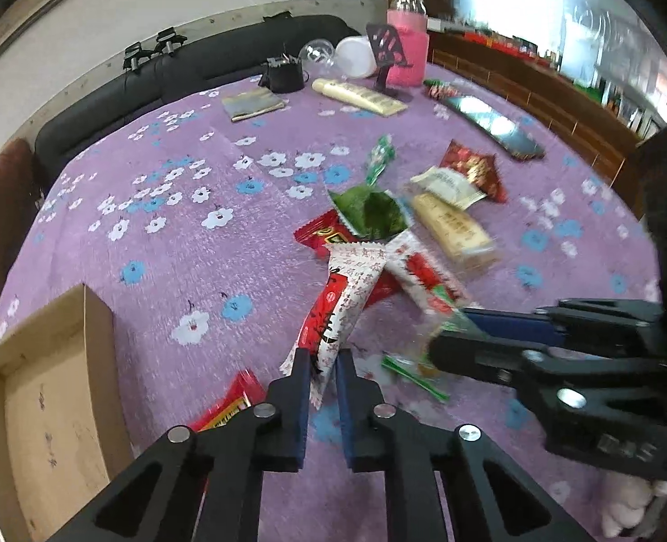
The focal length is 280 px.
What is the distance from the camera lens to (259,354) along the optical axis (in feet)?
0.470

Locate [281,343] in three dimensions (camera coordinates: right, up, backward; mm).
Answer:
(-28, -40, -147)

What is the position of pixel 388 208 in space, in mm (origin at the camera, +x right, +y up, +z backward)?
(36, 41, -176)

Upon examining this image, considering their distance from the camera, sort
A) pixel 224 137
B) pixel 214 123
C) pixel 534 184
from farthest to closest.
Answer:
pixel 214 123, pixel 224 137, pixel 534 184

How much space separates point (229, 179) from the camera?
0.767 ft

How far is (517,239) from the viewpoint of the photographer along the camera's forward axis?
18.7 centimetres

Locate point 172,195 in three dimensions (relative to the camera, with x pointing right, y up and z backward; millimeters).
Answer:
(-154, 74, -227)

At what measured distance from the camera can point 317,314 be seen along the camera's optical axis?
0.397ft

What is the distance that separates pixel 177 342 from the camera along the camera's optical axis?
147 mm

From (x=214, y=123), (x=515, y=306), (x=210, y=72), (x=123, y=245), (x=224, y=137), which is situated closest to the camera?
(x=515, y=306)

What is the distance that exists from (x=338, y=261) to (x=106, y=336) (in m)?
0.159

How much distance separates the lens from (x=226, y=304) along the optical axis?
0.162 metres

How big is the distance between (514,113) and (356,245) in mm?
425

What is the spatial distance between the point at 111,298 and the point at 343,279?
0.599 feet

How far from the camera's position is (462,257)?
0.165 meters

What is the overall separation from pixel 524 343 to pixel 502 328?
3.4cm

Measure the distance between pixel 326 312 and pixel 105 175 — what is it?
15.70 inches

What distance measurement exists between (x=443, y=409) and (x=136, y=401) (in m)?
0.176

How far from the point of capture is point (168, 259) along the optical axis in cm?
18.4

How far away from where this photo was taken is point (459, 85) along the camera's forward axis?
15.26 inches

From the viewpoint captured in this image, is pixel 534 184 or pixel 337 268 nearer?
pixel 337 268

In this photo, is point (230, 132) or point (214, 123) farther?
point (214, 123)

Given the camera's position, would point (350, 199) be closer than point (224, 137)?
Yes
